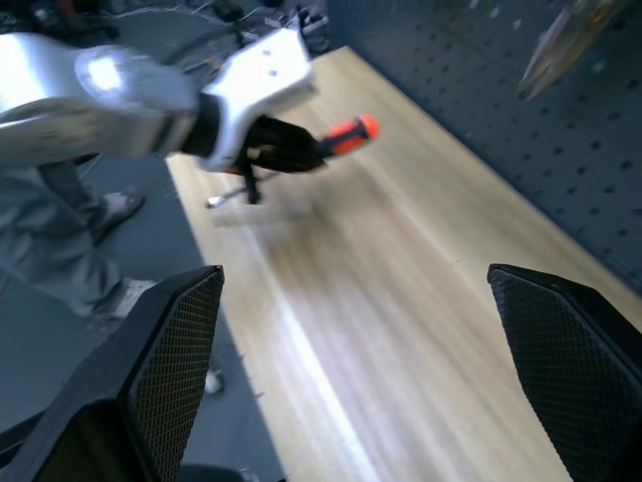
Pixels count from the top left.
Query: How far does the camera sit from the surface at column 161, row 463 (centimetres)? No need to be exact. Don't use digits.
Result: Six centimetres.
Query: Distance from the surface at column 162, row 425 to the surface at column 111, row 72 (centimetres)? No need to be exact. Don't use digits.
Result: Twenty-three centimetres.
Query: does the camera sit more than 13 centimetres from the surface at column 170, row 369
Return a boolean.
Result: False
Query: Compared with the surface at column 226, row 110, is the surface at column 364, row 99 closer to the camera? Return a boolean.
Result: False
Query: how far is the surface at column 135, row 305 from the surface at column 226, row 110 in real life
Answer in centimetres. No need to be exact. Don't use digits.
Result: Twenty-three centimetres.
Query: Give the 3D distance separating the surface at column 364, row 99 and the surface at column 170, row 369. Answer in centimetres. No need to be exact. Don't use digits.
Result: Forty-seven centimetres.
